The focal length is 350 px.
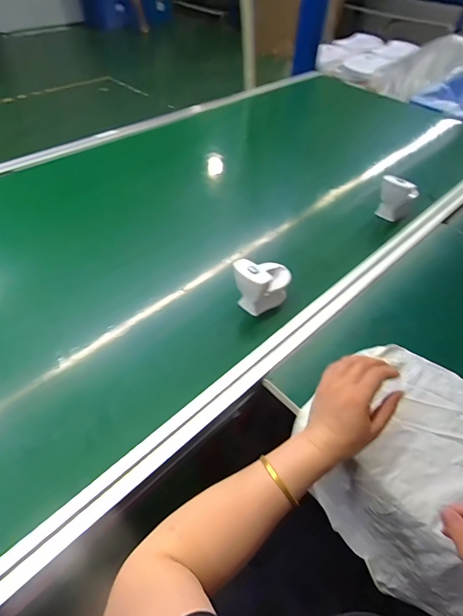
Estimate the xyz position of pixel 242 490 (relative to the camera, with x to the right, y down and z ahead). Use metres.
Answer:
(0.012, 0.198, 0.381)

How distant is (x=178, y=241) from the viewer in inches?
60.88

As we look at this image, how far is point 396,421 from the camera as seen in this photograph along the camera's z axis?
491mm

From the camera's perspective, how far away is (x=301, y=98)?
126.5 centimetres

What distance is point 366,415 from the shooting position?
394 mm

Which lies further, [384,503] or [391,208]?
[391,208]

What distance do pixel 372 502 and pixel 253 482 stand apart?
0.190 meters

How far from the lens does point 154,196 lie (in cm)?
140.3

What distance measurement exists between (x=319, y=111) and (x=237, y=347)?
1011 mm

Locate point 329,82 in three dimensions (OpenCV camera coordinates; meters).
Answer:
(0.333, -0.766, 1.195)

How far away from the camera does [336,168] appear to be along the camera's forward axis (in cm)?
128.7

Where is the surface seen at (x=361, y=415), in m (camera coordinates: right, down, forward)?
(0.145, 0.121, 0.393)

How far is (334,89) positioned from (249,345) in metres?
1.003

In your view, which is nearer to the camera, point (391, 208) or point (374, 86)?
point (391, 208)

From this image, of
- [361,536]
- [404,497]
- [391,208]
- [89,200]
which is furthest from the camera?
[89,200]

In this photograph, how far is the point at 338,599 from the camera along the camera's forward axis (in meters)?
0.500

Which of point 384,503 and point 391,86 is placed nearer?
point 384,503

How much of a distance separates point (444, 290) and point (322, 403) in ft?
2.412

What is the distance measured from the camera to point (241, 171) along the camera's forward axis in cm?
152.0

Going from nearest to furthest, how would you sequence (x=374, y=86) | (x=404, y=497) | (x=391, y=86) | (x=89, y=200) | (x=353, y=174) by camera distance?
1. (x=404, y=497)
2. (x=353, y=174)
3. (x=89, y=200)
4. (x=391, y=86)
5. (x=374, y=86)

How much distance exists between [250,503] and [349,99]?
1287mm

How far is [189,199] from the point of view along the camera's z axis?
4.935ft

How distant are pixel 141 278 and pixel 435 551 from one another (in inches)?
56.28
